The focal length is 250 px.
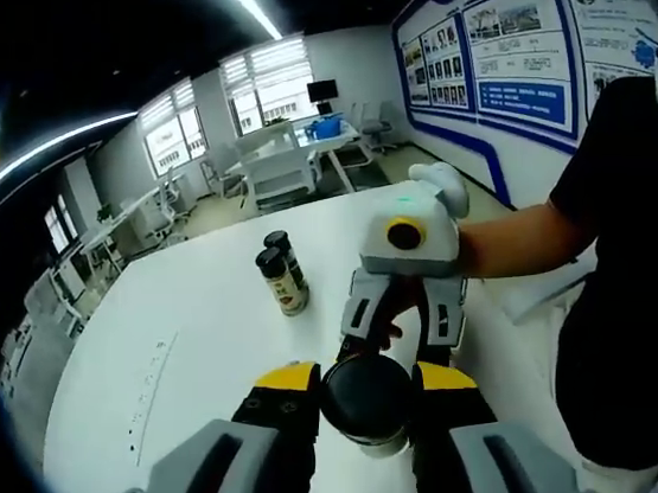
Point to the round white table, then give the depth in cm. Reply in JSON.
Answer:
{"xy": [184, 339], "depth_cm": 39.8}

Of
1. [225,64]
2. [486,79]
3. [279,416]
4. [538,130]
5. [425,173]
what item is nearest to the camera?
[279,416]

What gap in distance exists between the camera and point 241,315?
41.8 centimetres

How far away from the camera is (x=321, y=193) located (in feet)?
6.585

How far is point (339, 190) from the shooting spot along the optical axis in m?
2.096

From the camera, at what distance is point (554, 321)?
0.911 ft

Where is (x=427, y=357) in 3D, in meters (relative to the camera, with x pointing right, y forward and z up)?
(0.063, 0.144, -0.074)

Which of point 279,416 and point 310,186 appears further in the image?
point 310,186

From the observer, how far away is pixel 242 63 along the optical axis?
132.59 inches

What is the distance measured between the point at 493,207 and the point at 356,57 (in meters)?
3.425

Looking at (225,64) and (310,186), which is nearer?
(310,186)

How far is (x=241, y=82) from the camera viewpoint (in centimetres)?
357.4

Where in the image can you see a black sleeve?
(599,155)

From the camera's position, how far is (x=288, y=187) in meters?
1.786

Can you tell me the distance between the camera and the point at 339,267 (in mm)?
462

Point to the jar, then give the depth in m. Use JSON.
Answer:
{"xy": [366, 397], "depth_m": 0.088}

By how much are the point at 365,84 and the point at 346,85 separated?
0.327 m

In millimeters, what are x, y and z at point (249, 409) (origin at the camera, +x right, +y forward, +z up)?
(-29, 70, -55)

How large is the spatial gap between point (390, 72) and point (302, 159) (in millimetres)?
3179

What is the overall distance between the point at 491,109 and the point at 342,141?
1.323 metres
